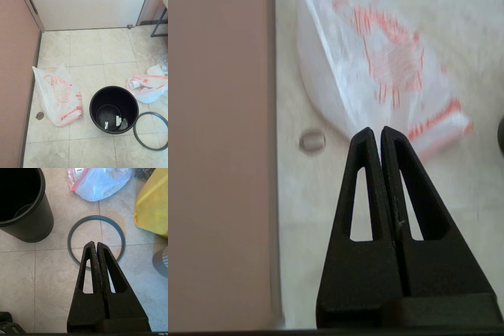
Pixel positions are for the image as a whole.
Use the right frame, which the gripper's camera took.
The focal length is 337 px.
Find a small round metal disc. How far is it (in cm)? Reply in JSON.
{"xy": [312, 141], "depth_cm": 76.3}
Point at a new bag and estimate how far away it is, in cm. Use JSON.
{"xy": [376, 60], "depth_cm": 71.7}
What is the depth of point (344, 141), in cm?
76.5
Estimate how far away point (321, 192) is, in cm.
71.7
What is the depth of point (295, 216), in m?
0.70
